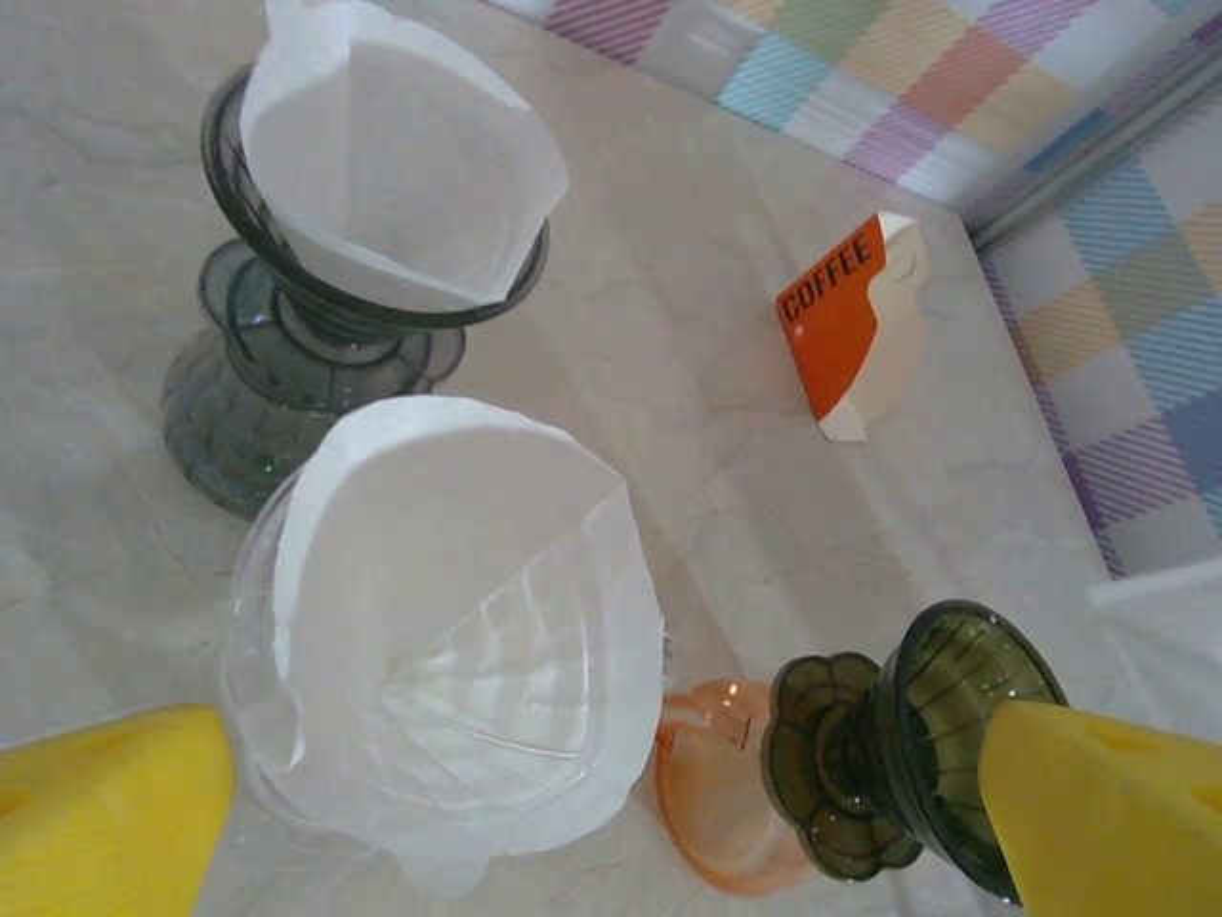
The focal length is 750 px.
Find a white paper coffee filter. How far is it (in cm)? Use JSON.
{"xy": [468, 639], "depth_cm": 22.9}
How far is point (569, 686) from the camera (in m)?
0.199
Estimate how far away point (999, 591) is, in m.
0.603
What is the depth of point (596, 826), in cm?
16.2
